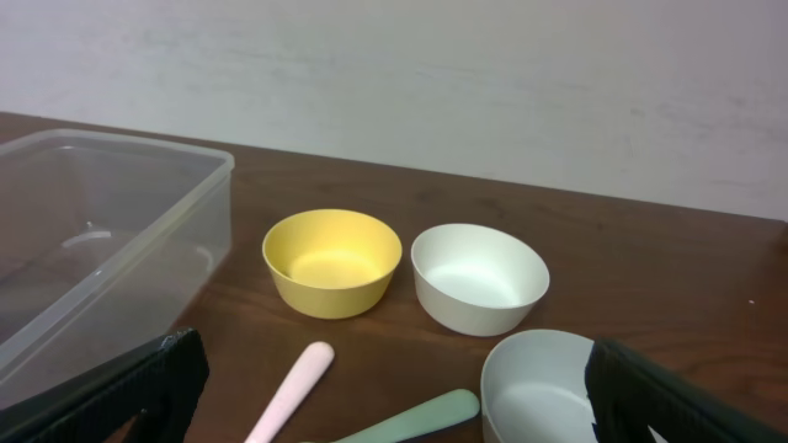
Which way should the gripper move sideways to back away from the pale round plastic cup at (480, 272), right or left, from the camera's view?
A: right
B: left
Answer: B: left
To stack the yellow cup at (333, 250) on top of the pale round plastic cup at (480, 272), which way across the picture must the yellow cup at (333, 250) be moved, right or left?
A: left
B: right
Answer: B: right
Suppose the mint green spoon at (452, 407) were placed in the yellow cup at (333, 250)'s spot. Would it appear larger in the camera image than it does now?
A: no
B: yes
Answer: A: no
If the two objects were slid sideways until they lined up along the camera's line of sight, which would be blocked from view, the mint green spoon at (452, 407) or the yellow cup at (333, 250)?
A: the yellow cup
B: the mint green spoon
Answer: A: the yellow cup
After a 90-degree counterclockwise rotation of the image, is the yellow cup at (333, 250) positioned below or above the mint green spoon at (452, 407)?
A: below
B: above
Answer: A: below
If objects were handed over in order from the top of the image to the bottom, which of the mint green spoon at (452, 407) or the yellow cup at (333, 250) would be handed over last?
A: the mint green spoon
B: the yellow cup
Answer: A: the mint green spoon
